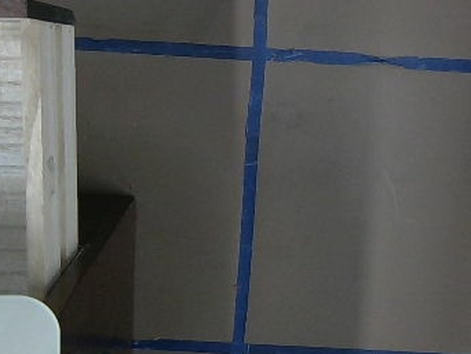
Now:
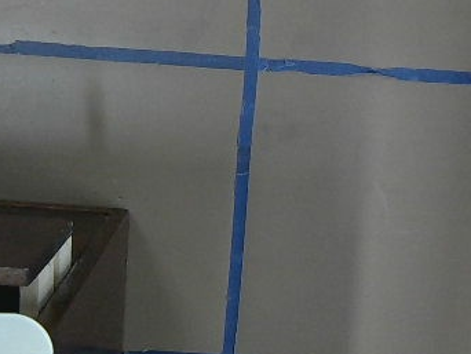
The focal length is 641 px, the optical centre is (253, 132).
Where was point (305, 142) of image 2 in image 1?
[312, 131]
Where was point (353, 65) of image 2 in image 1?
[360, 54]
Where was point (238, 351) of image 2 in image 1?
[249, 340]
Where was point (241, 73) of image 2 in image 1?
[249, 63]
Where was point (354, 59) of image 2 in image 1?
[361, 48]
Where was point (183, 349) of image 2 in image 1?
[193, 337]
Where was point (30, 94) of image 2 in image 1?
hidden
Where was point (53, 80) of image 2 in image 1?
hidden
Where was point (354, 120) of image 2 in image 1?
[361, 109]
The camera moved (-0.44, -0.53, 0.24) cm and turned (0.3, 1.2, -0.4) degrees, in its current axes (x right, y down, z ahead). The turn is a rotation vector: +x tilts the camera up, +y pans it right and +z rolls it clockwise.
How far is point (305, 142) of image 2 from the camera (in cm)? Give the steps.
In image 1: (312, 131)
Lens distortion: small
Without the rotation = (312, 131) rotated by (-0.3, -1.2, 0.4) degrees = (298, 135)
Disparity in x = 298 − 305 = -7 px, too small to triangulate
Depth by eye ≈ 48.9 cm
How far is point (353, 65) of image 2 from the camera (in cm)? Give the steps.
In image 1: (360, 54)
Lens distortion: small
Without the rotation = (360, 54) rotated by (-0.3, -1.2, 0.4) degrees = (347, 58)
Disparity in y = 58 − 65 = -7 px, too small to triangulate
Depth by eye ≈ 47.9 cm
